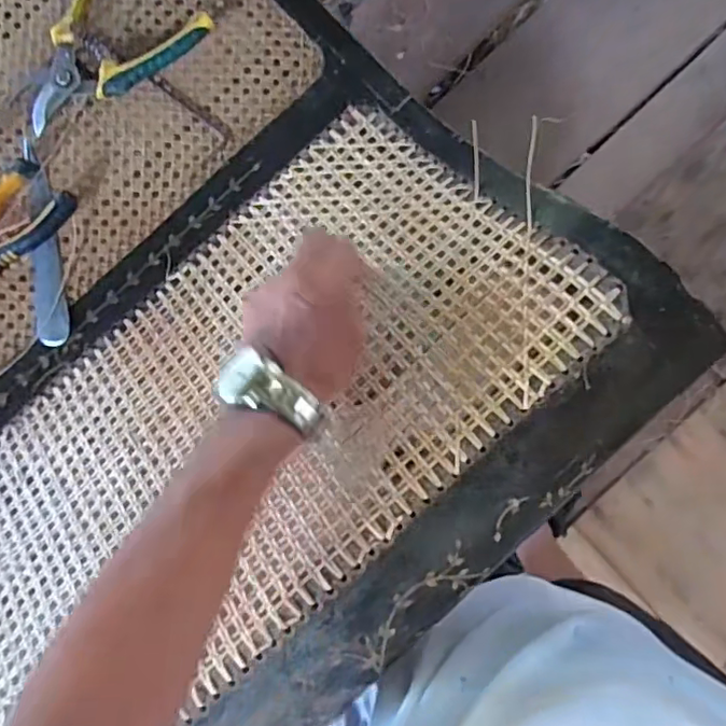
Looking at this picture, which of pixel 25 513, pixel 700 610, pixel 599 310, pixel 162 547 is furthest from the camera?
pixel 700 610

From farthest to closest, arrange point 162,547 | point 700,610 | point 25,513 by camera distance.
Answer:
point 700,610 > point 25,513 > point 162,547

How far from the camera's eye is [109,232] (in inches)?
21.46

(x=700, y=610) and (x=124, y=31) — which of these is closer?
(x=124, y=31)

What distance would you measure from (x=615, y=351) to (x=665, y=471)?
0.932 meters

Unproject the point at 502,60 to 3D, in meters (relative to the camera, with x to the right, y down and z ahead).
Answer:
(0.314, -0.680, 1.345)

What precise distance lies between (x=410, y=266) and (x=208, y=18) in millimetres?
289

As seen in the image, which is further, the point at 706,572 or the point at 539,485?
the point at 706,572

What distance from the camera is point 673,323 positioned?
40.7 cm

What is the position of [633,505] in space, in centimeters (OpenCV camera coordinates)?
(52.7, 27.6, 121.2)

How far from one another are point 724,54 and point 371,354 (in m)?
1.177

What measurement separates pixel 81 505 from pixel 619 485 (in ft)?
3.371

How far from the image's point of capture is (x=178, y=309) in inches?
21.04

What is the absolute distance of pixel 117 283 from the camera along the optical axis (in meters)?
0.547

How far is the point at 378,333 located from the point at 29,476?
32.6cm

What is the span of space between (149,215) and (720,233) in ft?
3.748

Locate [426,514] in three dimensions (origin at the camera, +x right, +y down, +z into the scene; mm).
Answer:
(42, 100, 413)

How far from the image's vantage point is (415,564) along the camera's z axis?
0.414 m

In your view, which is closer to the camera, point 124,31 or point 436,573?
point 436,573

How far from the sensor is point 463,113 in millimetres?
1402

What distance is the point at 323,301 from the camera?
1.311 ft

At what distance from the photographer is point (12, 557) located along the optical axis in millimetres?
510

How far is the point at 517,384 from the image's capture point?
0.414m
